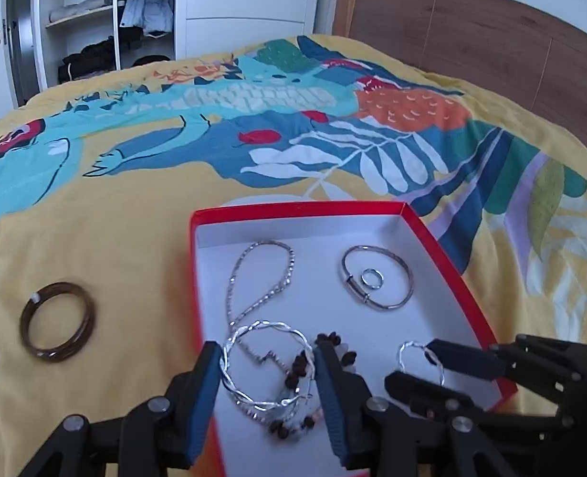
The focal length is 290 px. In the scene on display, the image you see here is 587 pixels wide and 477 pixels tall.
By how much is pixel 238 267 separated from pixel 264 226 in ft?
0.14

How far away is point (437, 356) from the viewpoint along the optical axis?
0.537 feet

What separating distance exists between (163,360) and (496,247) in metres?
0.36

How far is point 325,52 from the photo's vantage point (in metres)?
0.79

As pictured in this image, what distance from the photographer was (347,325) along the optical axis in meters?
0.21

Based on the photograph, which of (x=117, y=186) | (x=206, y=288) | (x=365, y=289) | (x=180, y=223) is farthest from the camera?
(x=117, y=186)

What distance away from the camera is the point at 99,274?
8.23 inches

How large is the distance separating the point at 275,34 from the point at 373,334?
5.187 feet

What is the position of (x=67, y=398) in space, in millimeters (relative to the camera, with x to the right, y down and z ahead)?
(-152, 105, 132)

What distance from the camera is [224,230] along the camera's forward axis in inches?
9.44

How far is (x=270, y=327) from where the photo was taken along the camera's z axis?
200 millimetres

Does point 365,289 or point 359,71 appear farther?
point 359,71

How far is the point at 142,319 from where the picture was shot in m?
0.19

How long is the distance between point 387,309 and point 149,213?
23.8 cm

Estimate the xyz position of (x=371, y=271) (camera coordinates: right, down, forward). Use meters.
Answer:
(0.069, 0.028, 0.251)

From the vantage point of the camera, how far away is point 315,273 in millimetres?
242

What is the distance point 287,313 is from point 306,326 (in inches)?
0.67

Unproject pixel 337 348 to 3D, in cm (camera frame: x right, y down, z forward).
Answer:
(3.1, 7.5, 19.2)

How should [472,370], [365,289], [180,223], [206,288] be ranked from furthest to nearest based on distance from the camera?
[180,223]
[365,289]
[206,288]
[472,370]

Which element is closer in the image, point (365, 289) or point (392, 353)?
point (392, 353)

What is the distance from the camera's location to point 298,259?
250 mm

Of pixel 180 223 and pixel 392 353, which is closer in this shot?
pixel 392 353

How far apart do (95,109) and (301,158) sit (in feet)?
1.67
